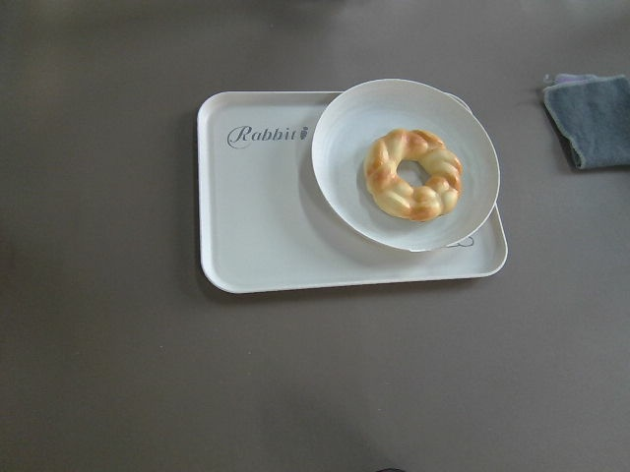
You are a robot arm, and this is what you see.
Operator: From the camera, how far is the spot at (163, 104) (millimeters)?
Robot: 487
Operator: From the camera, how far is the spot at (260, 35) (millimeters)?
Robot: 535
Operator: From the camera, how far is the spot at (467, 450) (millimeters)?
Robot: 405
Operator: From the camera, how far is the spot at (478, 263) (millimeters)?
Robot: 467
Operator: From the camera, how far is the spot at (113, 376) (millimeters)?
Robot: 390
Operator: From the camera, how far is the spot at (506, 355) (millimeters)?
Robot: 439
